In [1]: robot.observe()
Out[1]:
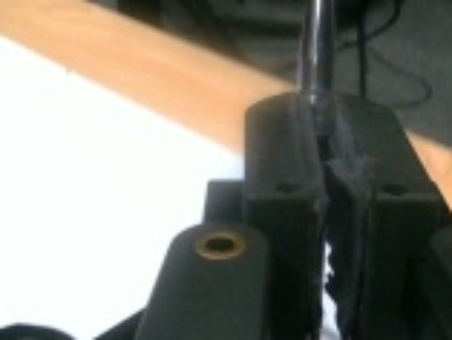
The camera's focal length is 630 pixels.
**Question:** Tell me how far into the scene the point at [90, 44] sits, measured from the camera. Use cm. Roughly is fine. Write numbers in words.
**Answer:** forty-nine centimetres

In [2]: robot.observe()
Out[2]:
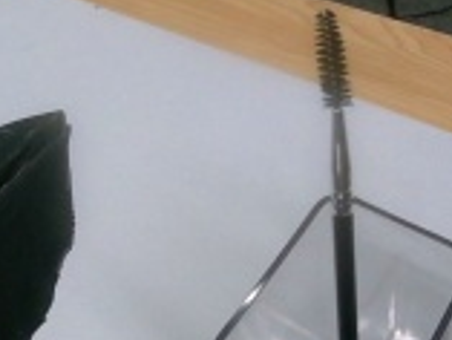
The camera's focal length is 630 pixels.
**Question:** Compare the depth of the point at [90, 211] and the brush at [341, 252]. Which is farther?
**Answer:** the point at [90, 211]

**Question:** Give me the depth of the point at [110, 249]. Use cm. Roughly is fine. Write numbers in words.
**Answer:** thirty centimetres

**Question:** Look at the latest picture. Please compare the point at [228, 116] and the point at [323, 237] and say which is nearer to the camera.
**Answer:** the point at [323, 237]

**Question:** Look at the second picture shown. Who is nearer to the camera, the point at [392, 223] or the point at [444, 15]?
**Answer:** the point at [392, 223]

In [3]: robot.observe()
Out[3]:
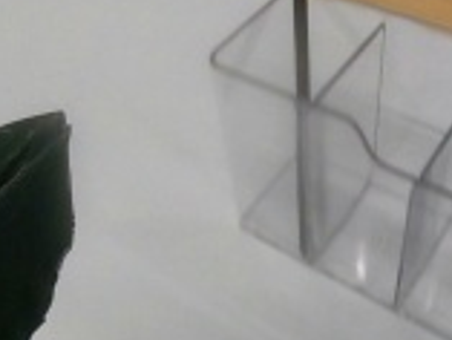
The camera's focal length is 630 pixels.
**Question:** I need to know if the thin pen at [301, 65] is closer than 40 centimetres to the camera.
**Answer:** yes

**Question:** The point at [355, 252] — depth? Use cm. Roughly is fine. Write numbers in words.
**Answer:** twenty-five centimetres

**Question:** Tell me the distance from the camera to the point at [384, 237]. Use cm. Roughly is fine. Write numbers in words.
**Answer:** twenty-three centimetres

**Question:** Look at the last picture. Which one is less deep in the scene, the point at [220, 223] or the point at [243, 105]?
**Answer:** the point at [243, 105]

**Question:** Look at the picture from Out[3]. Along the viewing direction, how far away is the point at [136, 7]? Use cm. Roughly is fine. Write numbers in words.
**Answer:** forty-four centimetres

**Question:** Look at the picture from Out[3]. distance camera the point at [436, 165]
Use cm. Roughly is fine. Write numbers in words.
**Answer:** twenty-two centimetres

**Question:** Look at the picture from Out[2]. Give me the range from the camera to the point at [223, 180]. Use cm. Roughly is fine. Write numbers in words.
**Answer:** thirty-two centimetres

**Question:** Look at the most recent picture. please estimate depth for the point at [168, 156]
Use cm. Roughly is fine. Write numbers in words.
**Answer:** thirty-four centimetres

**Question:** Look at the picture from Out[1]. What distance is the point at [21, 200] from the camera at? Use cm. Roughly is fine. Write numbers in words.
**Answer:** thirty-five centimetres

